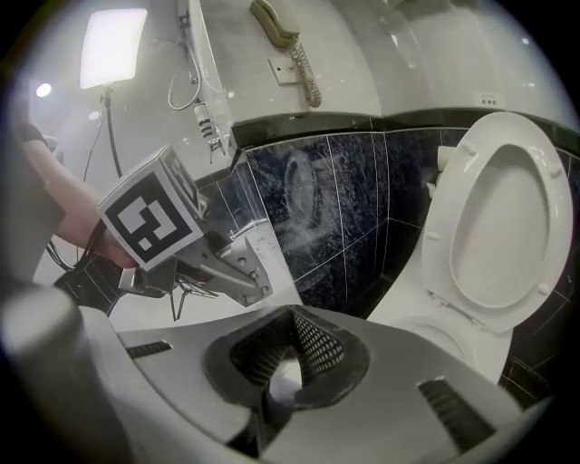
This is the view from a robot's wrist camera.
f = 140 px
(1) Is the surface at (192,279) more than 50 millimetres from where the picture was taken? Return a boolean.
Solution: True
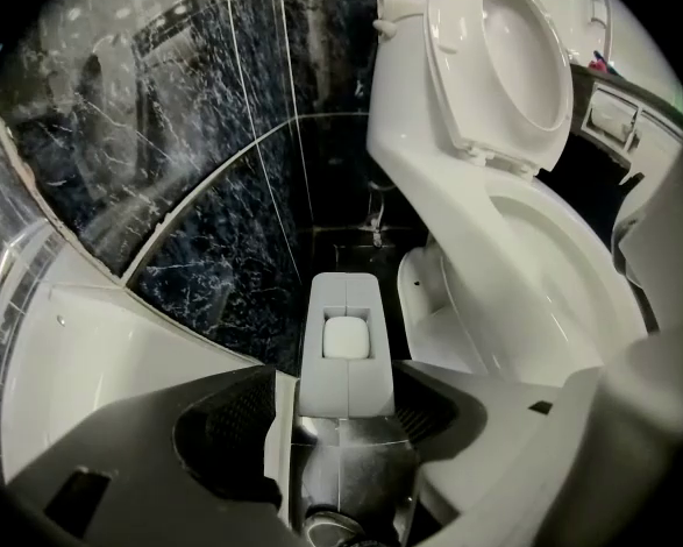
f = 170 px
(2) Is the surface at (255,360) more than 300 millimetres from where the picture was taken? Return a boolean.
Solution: False
